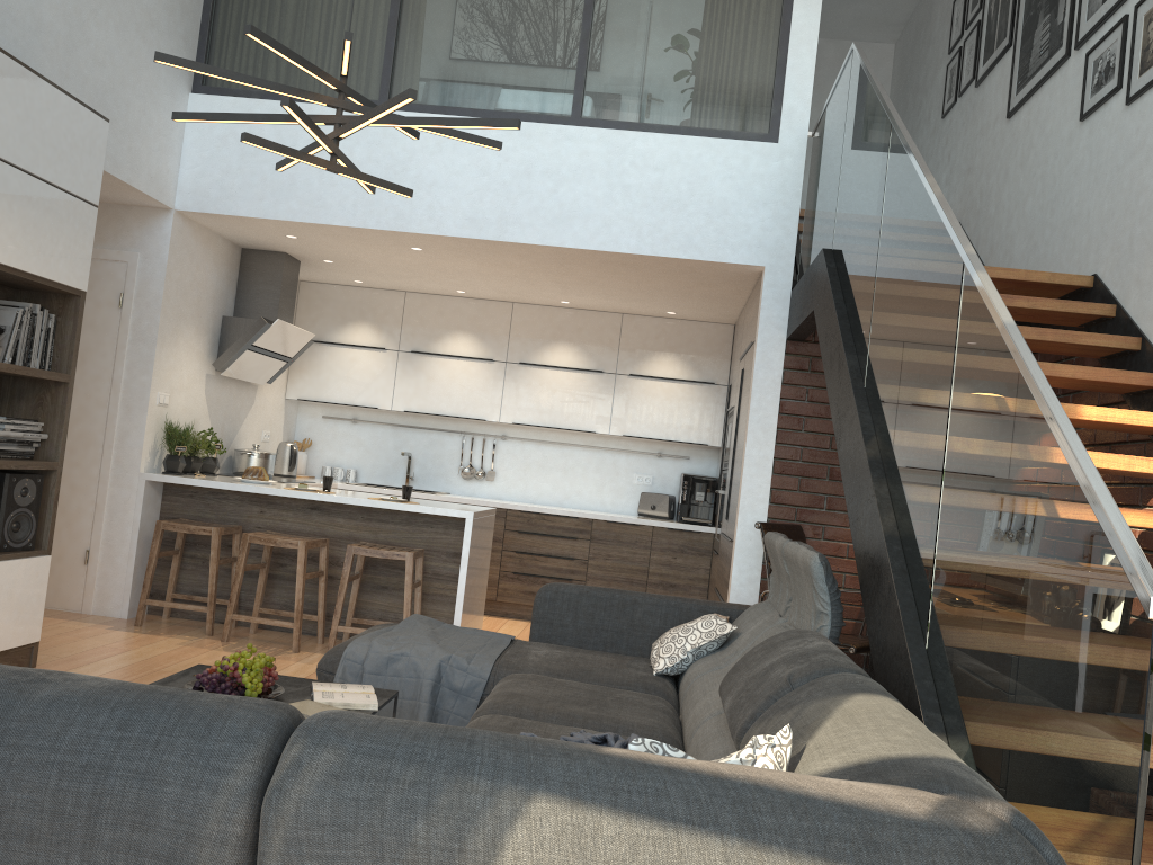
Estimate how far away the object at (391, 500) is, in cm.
585.0
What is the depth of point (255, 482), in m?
6.121
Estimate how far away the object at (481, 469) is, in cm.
804.2
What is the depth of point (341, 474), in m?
8.040
